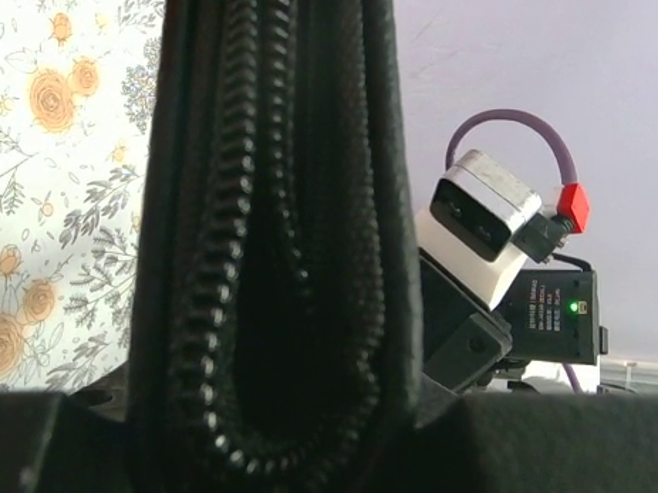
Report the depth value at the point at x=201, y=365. 6.2 cm
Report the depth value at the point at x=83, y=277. 41.1 cm
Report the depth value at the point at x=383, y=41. 7.7 cm
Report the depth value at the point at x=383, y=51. 7.6 cm
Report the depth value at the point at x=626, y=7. 60.4 cm
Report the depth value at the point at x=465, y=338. 26.4 cm
